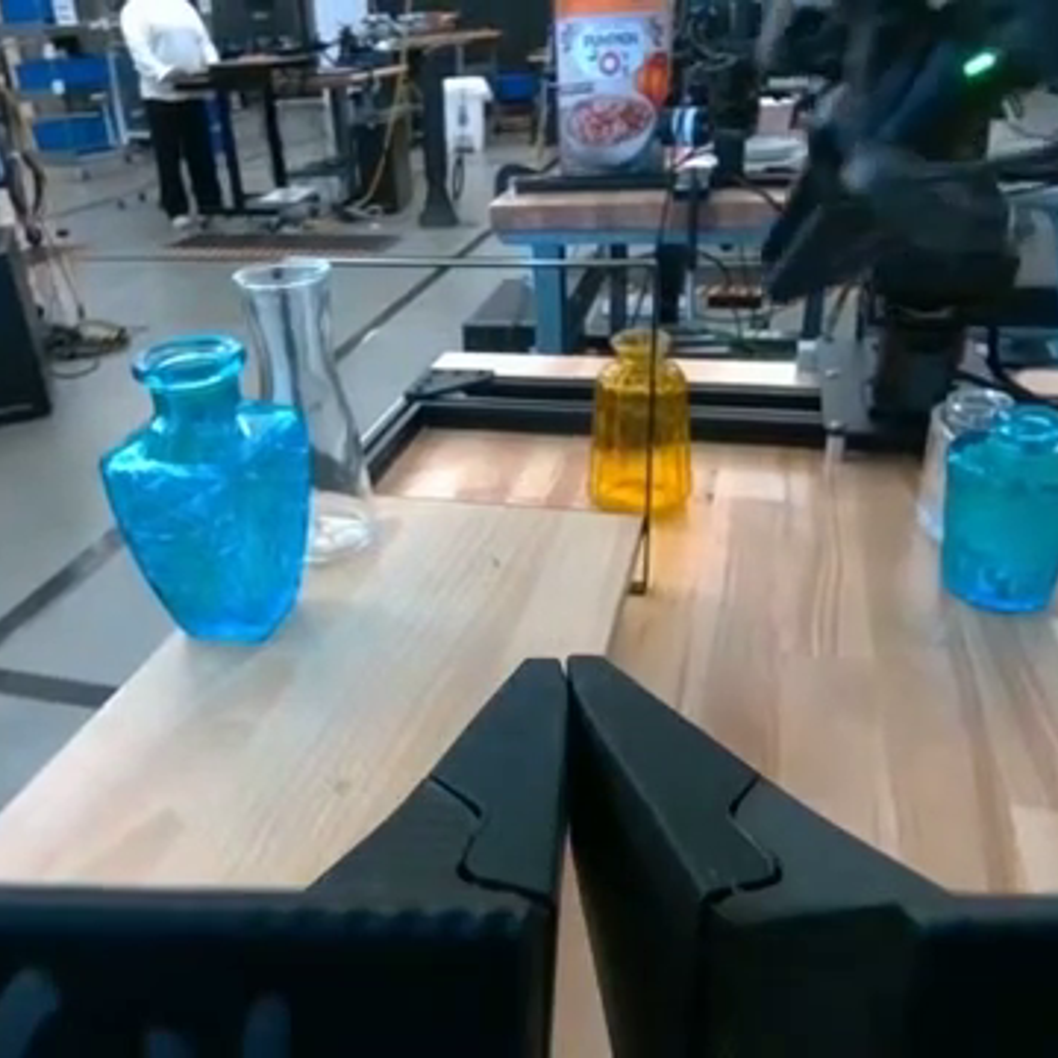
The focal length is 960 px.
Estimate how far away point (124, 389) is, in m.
3.467
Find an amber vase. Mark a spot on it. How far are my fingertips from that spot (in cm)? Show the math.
Where the fingertips would meet: pixel (573, 703), depth ≈ 11.0 cm
Amber vase: pixel (627, 383), depth ≈ 58.1 cm
Ahead = object depth − fingertip depth = 58.1 − 11.0 = 47.1 cm
Right of the fingertips ≈ 7.7 cm
Down from the fingertips ≈ -11.2 cm
Distance = √(ahead² + right² + down²) = √(47.1² + 7.7² + (-11.2)²) = 49.0 cm
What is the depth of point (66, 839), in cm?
32.9
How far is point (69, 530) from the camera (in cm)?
250.7
